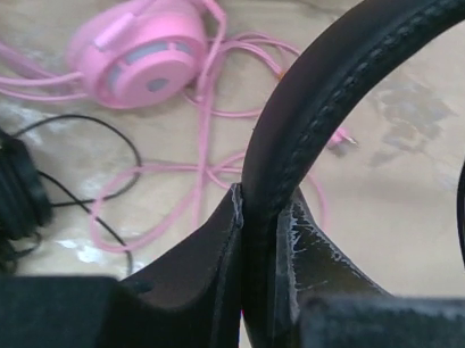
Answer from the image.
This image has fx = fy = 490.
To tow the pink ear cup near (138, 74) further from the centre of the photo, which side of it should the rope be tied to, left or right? left
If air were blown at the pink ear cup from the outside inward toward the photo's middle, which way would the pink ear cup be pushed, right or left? right
